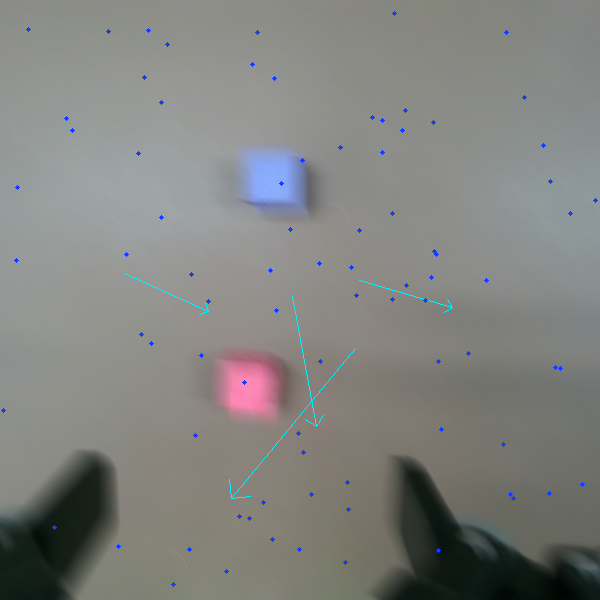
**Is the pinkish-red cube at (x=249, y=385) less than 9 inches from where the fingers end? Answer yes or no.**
no

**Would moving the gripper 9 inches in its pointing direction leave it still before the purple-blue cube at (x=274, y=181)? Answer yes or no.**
yes

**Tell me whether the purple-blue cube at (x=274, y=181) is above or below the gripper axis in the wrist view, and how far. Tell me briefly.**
Should be 6.6 inches up.

